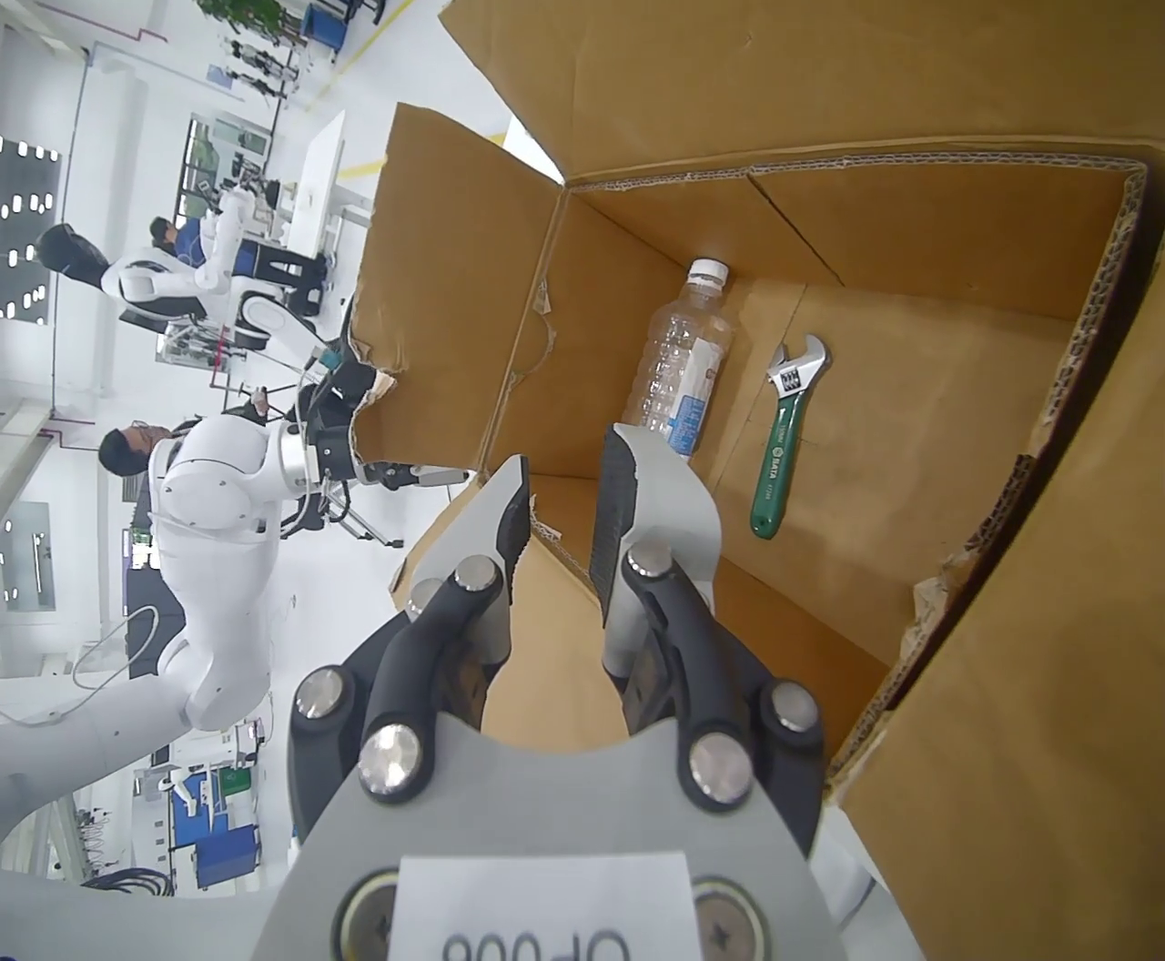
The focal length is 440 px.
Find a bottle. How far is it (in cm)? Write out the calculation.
Location: (677, 363)
Opposite edges: (645, 340), (722, 366)
Span in pixels = √((722 − 645)² + (366 − 340)²) = 81 px
Actual span ≈ 6.9 cm
Depth = focal length × actual span / span in pixels = 440 × 6.9 / 81 = 37.5 cm
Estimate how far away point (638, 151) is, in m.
0.239
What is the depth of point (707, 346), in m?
0.354
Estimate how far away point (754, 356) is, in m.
0.357
